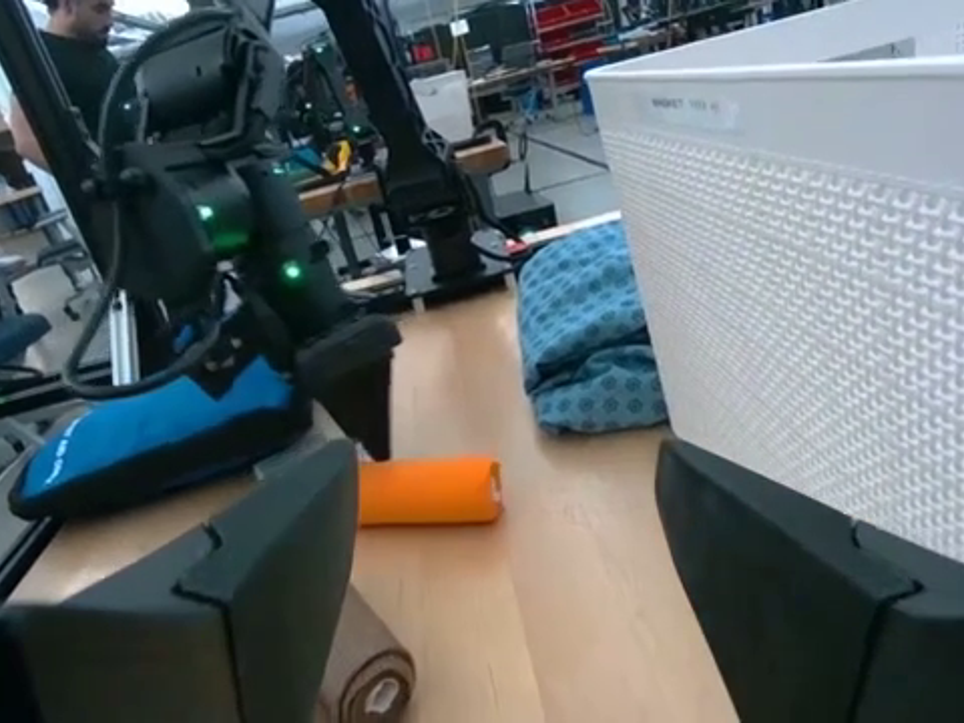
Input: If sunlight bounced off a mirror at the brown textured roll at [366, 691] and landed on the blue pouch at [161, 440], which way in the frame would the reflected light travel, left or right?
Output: left
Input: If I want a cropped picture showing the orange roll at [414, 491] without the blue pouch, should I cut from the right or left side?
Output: left
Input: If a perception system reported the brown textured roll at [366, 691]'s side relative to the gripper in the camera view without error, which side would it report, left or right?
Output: left
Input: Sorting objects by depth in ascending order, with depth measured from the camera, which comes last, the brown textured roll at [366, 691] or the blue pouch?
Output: the blue pouch
